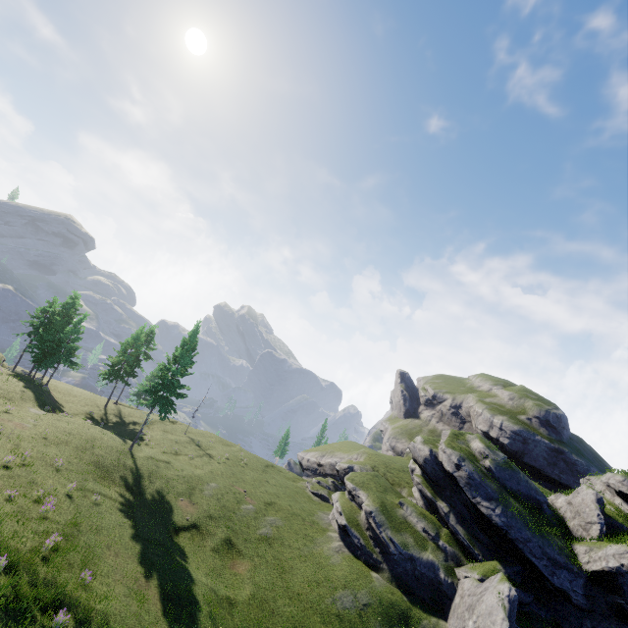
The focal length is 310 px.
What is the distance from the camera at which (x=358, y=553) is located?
31000mm

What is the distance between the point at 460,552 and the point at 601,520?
12579mm

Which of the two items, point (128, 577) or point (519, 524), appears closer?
point (128, 577)

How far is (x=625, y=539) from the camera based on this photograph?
2433cm

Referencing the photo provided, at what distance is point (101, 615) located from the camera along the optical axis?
15664mm

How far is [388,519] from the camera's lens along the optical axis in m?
32.6

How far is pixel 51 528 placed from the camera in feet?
60.6

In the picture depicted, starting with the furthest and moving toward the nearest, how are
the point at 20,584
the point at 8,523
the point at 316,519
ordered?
the point at 316,519
the point at 8,523
the point at 20,584

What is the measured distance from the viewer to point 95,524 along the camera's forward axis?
69.8 feet

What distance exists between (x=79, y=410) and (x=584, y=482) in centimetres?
6420

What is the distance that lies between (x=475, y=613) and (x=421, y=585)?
6.15m

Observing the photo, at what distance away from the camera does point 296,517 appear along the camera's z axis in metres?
35.2

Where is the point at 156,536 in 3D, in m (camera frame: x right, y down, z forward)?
(-12.00, 16.93, 23.92)

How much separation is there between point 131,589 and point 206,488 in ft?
53.1

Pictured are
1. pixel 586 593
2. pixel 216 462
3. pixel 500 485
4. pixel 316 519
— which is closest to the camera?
pixel 586 593

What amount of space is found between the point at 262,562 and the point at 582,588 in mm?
25782

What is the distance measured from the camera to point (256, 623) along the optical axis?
861 inches

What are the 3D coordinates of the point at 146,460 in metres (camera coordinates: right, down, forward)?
(-17.58, 15.42, 33.00)

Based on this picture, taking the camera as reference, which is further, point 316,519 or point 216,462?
point 216,462

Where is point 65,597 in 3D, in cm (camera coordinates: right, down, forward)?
(-1216, 1383, 1534)

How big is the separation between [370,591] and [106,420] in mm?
38005

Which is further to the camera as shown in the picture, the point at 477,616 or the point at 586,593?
the point at 586,593

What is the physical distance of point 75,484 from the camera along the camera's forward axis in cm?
2362
